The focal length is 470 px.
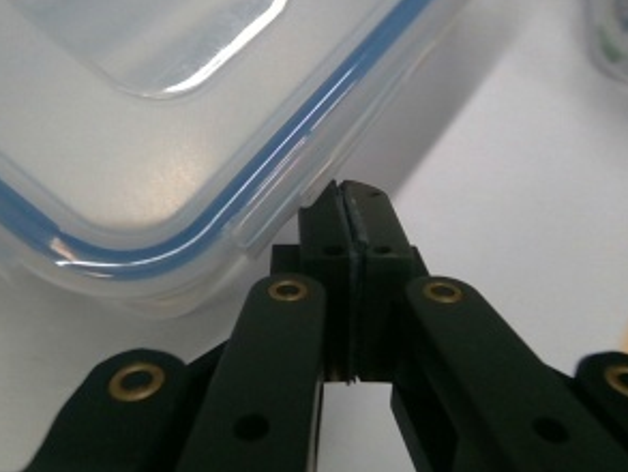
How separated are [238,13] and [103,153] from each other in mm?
72

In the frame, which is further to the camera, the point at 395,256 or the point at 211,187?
the point at 211,187

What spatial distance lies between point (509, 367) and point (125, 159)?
12.1 cm

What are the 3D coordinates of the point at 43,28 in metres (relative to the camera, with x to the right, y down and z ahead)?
(-0.088, -0.068, 0.149)

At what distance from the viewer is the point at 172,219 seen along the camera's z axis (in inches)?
4.89

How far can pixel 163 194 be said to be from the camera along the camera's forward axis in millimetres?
133

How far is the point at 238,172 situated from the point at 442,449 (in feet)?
0.311

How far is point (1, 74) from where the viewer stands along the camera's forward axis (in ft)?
0.460

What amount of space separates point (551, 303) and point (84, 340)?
0.473 feet

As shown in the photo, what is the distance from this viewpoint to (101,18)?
0.155 metres

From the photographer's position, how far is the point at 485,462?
2.08 inches

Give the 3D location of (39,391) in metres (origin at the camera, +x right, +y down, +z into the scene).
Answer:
(-0.069, 0.039, 0.115)

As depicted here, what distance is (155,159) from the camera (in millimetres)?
142

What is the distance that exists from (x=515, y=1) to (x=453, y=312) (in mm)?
184

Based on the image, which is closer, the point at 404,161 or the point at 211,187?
the point at 211,187

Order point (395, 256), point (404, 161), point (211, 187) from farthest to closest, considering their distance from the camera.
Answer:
1. point (404, 161)
2. point (211, 187)
3. point (395, 256)

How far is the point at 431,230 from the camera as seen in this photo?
0.155 meters

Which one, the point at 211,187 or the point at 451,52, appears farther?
the point at 451,52

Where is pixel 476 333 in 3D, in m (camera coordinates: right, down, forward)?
(0.024, 0.014, 0.068)

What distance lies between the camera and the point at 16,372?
11.6cm

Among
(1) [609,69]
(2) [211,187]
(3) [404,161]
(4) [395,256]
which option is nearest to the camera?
(4) [395,256]

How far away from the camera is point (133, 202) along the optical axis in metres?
0.134

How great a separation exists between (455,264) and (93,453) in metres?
0.125
